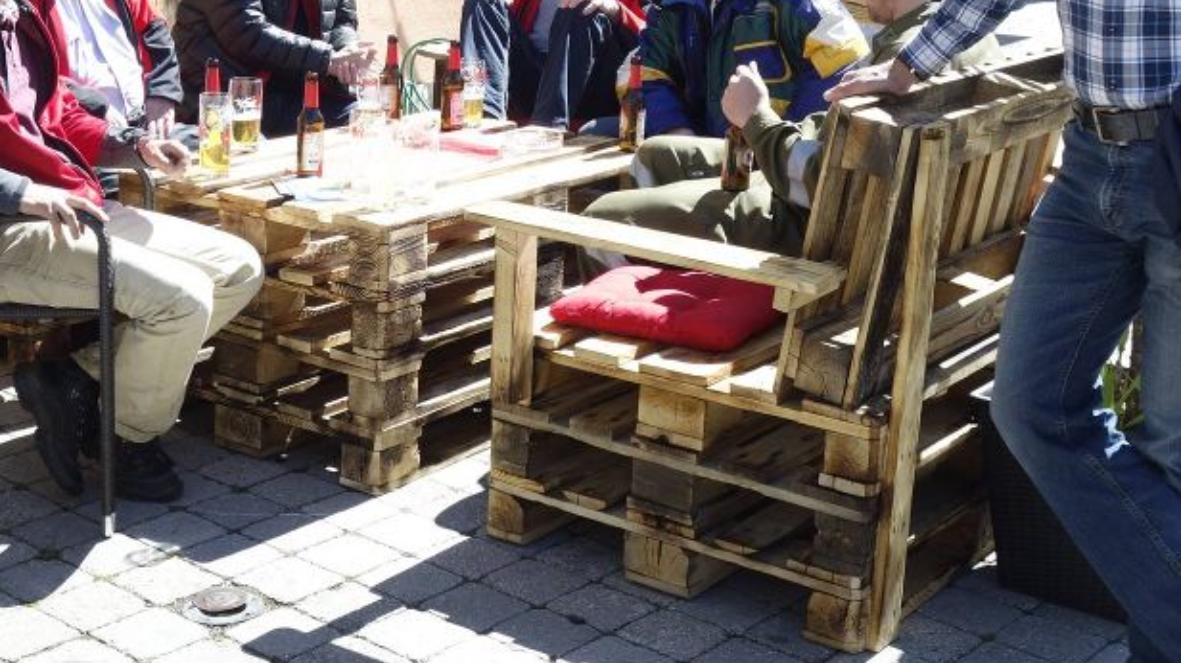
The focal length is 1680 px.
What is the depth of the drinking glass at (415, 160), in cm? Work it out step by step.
Endpoints: (418, 111), (416, 197)
Actual span: about 22.9 cm
Apparent span = sqrt((418 - 416)^2 + (197 - 111)^2) = 86 px
Distance from the camera = focal length * actual span / apparent span = 1680 * 22.9 / 86 = 447.3 cm
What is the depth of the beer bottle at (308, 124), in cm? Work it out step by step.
Endpoints: (310, 72), (310, 176)
Actual span: about 28.2 cm
Apparent span = 176 - 72 = 104 px
Distance from the camera = focal length * actual span / apparent span = 1680 * 28.2 / 104 = 455.5 cm
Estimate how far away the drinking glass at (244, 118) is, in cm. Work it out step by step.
Endpoints: (245, 76), (245, 152)
Actual span: about 21.7 cm
Apparent span = 152 - 76 = 76 px
Distance from the camera = focal length * actual span / apparent span = 1680 * 21.7 / 76 = 479.7 cm
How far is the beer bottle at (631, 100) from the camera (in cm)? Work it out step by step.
Endpoints: (632, 51), (633, 150)
Actual span: about 29.9 cm
Apparent span = sqrt((633 - 632)^2 + (150 - 51)^2) = 99 px
Distance from the camera = focal length * actual span / apparent span = 1680 * 29.9 / 99 = 507.4 cm
